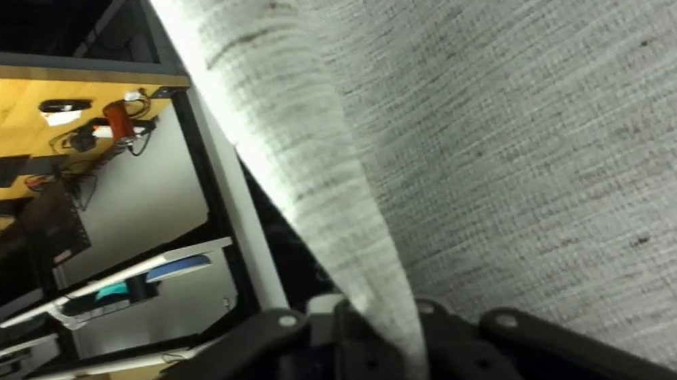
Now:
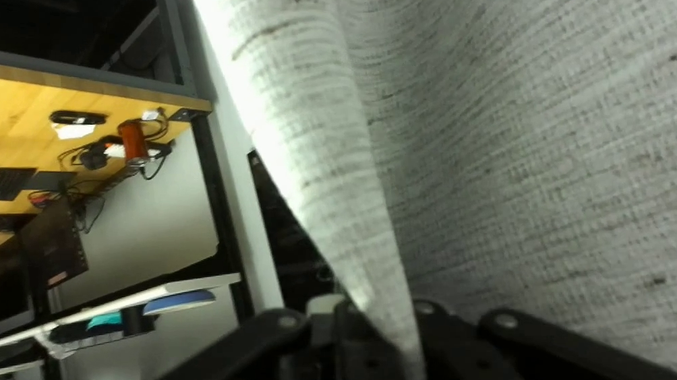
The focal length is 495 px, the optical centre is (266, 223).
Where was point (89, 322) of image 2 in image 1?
[97, 293]
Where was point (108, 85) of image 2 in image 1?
[89, 72]
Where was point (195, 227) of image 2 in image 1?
[185, 196]
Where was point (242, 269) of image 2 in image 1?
[233, 233]
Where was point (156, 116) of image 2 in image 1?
[138, 96]
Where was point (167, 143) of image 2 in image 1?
[151, 120]
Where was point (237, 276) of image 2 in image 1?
[229, 240]
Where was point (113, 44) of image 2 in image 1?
[87, 23]
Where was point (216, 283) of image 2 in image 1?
[210, 248]
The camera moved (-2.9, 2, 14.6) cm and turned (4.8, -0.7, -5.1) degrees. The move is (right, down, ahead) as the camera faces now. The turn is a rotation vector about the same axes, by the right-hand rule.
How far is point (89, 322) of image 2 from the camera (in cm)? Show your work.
In image 1: (97, 293)
Lens distortion: small
With the camera's turn undone = (97, 293) rotated by (-4.8, 0.7, 5.1) degrees = (94, 320)
Shift in x = 94 - 89 = 5 px, too small to triangulate
Estimated depth ≈ 205.2 cm
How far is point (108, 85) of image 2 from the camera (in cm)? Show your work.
In image 1: (89, 72)
Lens distortion: small
With the camera's turn undone = (89, 72) rotated by (-4.8, 0.7, 5.1) degrees = (112, 102)
Shift in y = 102 - 85 = 17 px
Pixels from centre = 102 - 223 = -121 px
Depth = (focal length * move down - pixels from centre * move ahead) / shift = (495 * 2 - (-121) * 14.6) / 17 = (990 - (-1766.6)) / 17 = 2756.6 / 17 = 162.2 cm
